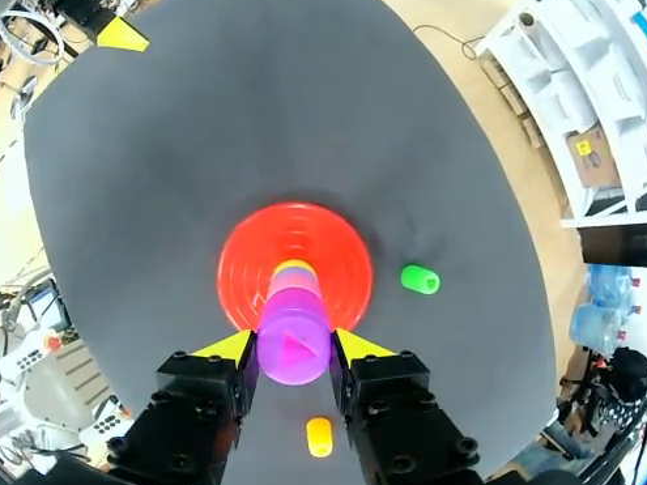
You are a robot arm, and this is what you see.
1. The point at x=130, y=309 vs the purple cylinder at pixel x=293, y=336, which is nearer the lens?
The closer one is the purple cylinder at pixel x=293, y=336.
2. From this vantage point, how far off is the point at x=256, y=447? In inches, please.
Estimated at 12.1 in.
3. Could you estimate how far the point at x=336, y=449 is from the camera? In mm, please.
About 319 mm.
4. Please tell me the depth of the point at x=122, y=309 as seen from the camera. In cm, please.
About 28.6 cm.
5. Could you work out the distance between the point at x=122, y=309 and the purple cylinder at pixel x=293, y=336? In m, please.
It's about 0.324 m.
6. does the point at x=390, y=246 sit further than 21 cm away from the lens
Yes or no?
yes
